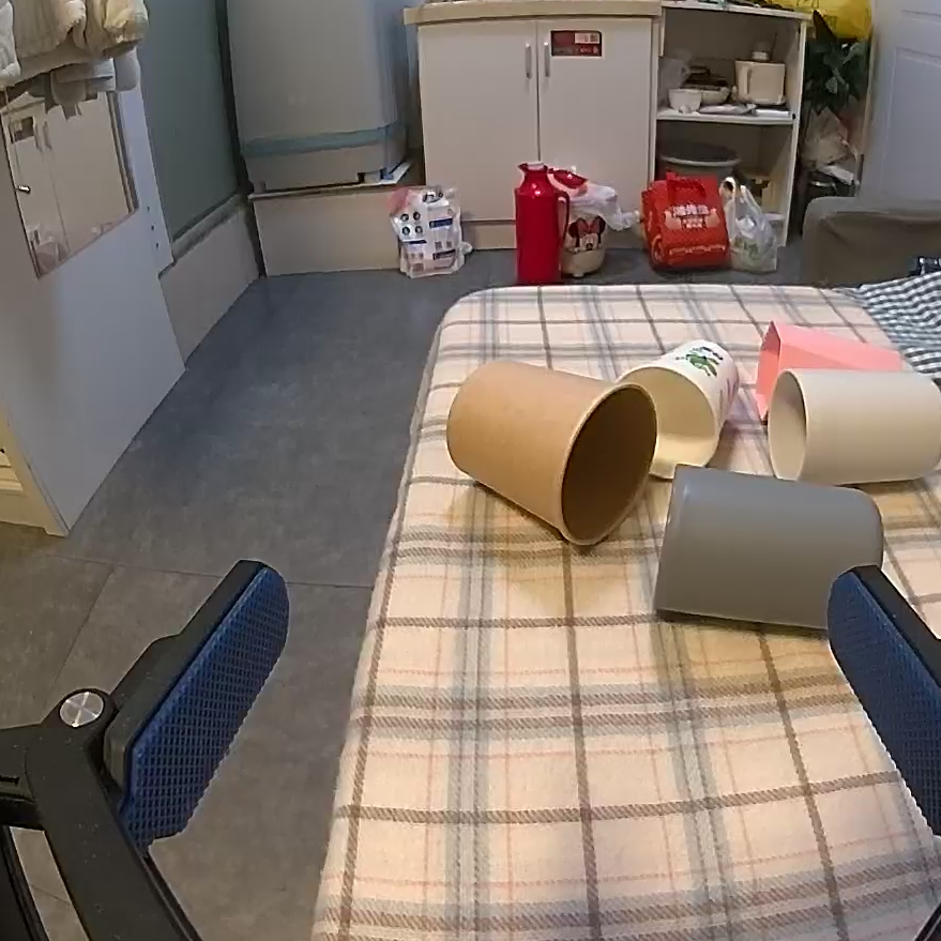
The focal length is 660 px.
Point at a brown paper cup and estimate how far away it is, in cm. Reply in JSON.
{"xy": [565, 449], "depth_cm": 30.4}
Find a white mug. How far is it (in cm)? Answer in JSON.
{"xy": [696, 380], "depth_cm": 36.5}
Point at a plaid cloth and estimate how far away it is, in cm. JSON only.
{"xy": [607, 820], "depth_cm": 21.8}
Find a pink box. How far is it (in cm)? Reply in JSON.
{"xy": [791, 347], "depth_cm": 40.9}
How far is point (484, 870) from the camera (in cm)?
19.8
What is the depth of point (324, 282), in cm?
193.7
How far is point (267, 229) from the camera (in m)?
1.92
